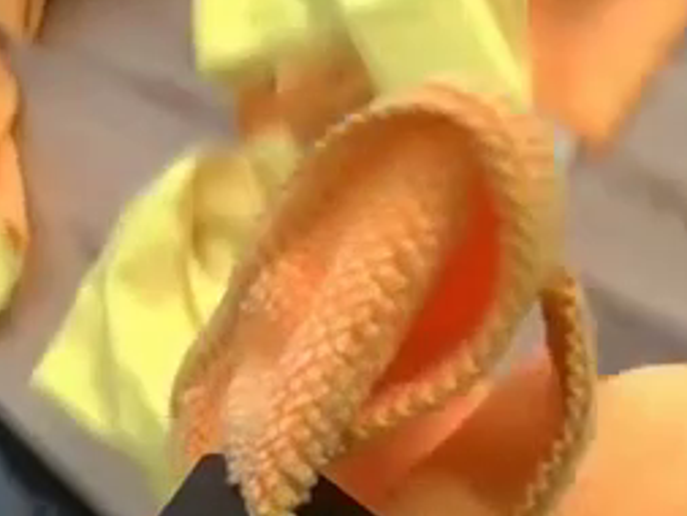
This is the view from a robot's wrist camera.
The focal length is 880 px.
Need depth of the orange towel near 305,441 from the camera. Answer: 9.0 centimeters.
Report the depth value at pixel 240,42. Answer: 43.3 centimeters.
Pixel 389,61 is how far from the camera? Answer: 39.1 centimeters.
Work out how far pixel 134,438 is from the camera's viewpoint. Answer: 41.4 centimeters.
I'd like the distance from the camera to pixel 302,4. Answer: 42.1 centimeters.
